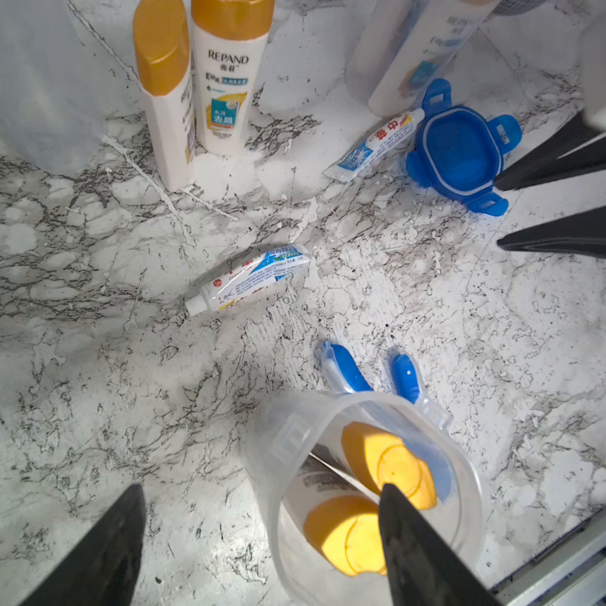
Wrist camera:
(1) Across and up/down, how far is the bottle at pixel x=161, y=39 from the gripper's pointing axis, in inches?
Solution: left by 1.6 and up by 4.7
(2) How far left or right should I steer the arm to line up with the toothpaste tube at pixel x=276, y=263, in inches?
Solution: right by 0.6
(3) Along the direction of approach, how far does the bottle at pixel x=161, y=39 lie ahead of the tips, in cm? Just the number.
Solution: 12.2
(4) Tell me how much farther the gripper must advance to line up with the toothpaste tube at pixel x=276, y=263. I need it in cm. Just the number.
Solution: 17.4
